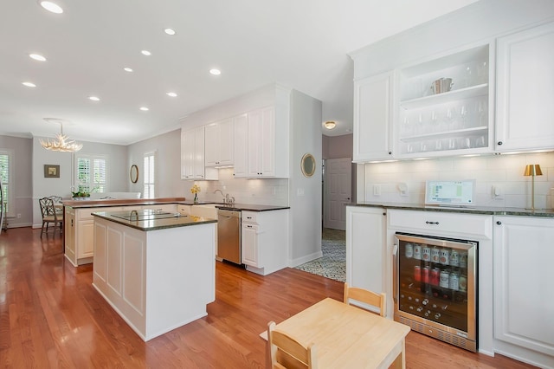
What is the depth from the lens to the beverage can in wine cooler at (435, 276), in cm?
227.7
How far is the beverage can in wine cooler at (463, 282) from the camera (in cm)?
214.0
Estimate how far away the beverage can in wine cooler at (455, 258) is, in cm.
218.8
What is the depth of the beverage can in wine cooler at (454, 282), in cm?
218.8
